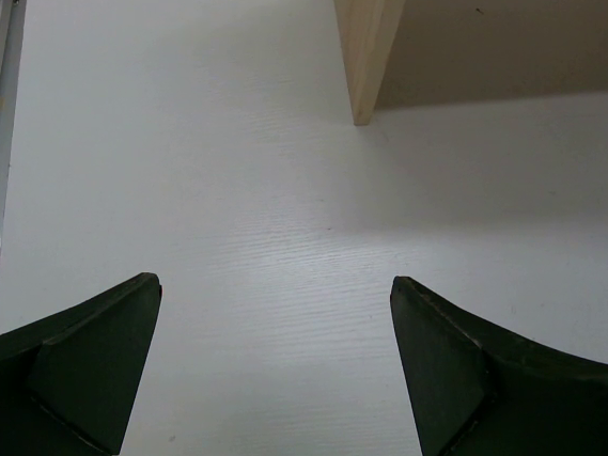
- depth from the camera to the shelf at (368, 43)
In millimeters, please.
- 334 millimeters.
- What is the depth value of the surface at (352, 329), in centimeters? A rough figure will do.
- 35 centimeters.
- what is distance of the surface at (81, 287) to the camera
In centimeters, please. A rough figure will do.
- 36 centimeters.
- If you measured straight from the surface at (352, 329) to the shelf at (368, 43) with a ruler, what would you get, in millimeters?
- 232 millimeters.
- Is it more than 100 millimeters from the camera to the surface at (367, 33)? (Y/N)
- Y.
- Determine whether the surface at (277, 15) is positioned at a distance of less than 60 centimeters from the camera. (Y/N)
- Y.
